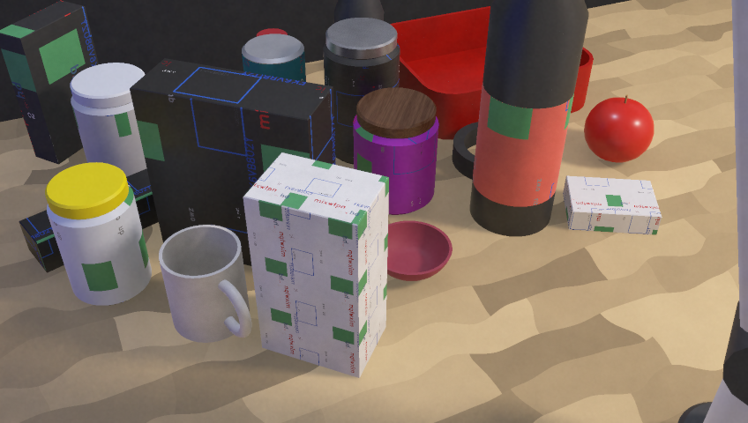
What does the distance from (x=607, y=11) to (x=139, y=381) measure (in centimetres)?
95.9

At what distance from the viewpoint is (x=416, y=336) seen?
0.695 metres

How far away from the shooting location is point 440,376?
65.9 cm

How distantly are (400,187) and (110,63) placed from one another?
342 millimetres

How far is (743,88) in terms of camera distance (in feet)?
1.337

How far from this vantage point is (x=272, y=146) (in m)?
0.665

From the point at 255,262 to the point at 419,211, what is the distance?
0.268 meters

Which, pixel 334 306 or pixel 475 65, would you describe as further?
pixel 475 65

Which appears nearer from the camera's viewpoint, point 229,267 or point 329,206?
point 329,206

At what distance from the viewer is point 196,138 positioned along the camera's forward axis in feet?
2.255

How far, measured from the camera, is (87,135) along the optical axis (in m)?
0.807

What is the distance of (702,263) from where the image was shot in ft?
2.538

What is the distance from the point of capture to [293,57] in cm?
89.0

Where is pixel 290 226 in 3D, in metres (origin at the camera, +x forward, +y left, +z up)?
(0.578, 0.063, -0.012)

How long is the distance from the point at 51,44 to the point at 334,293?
474mm

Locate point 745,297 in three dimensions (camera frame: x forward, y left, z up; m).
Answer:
(0.478, -0.232, -0.054)

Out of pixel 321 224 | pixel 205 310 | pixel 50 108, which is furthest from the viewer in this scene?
pixel 50 108

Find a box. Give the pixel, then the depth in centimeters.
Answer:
(223, 138), 67.7 centimeters
